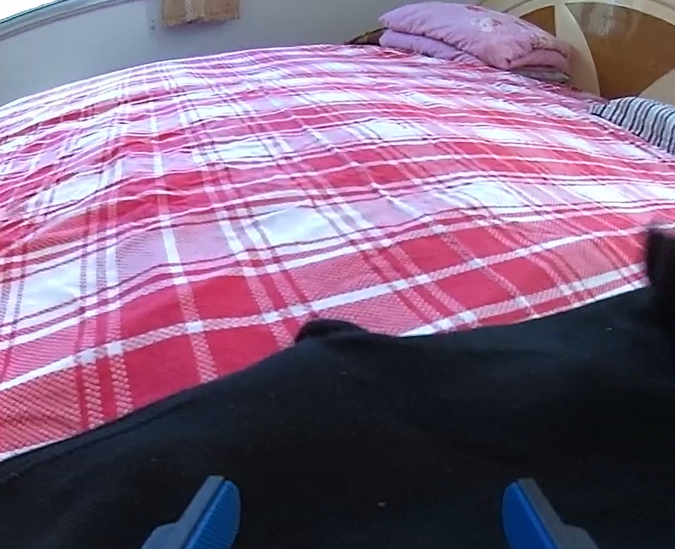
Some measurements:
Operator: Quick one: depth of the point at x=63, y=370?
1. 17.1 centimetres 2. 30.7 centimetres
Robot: 1
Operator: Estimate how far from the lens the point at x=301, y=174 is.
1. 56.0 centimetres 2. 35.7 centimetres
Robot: 2
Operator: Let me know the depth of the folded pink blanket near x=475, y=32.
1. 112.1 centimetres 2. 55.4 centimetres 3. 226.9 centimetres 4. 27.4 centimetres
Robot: 1
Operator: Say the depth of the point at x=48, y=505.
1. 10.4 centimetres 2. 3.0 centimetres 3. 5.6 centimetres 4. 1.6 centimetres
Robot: 1
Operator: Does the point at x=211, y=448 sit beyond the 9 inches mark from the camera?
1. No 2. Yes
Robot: 1
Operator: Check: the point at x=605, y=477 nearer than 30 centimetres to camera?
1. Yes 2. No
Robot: 1
